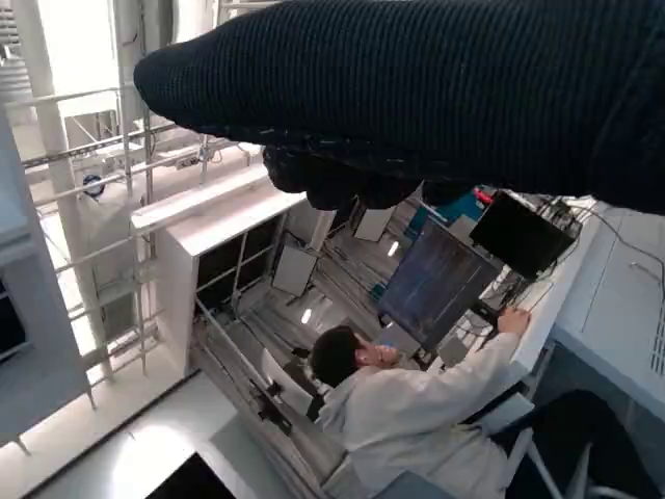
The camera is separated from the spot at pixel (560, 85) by 0.05m.
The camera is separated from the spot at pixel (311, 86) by 0.06m.
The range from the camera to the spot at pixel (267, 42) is 0.07m.
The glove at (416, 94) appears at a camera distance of 0.06m.
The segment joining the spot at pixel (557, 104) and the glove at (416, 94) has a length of 0.02m.
